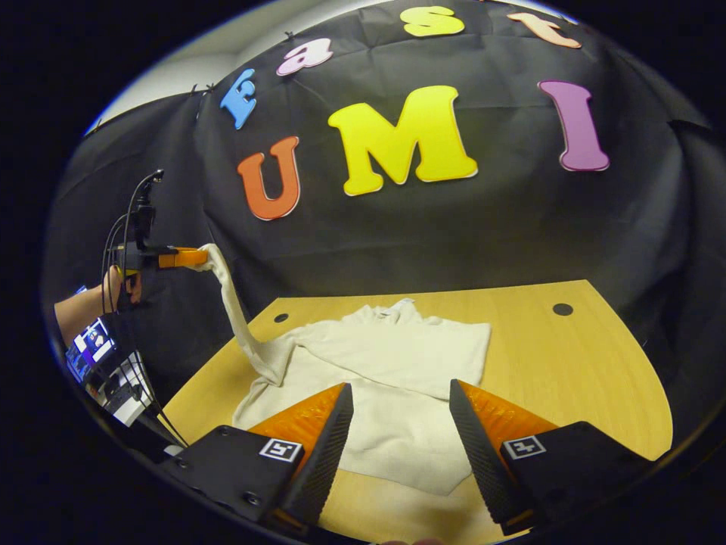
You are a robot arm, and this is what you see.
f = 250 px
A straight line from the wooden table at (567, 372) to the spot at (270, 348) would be 26 inches long.
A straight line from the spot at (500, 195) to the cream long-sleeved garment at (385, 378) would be 21 inches long.
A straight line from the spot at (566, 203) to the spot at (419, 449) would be 26 inches long.
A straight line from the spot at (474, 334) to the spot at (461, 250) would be 10 inches long.
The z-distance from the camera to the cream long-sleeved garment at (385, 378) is 16 inches.
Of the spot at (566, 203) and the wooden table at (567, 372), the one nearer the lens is the wooden table at (567, 372).
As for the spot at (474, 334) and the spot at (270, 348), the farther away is the spot at (270, 348).
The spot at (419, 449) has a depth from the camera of 10 inches.
